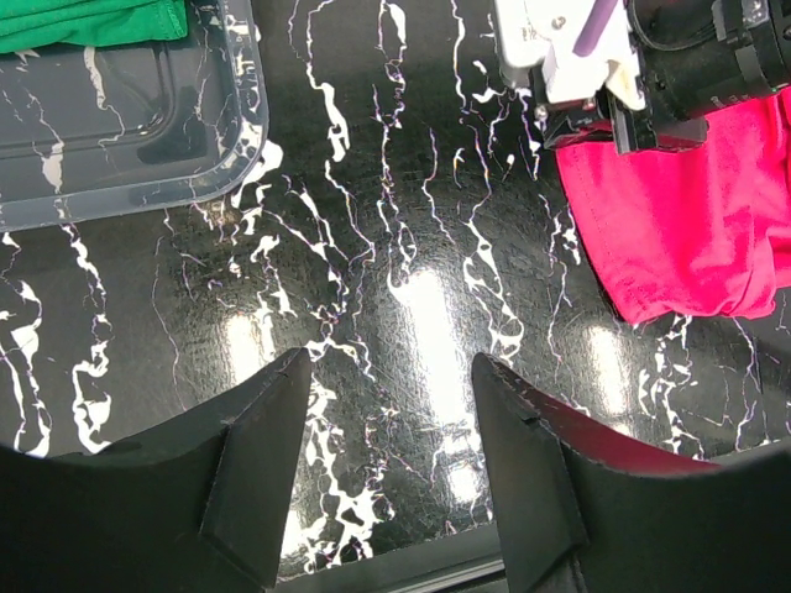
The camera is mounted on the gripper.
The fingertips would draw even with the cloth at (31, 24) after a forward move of 22 centimetres.
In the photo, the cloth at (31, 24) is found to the left of the gripper.
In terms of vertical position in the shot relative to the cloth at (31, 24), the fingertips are further down.
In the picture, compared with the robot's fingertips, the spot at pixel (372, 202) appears higher.
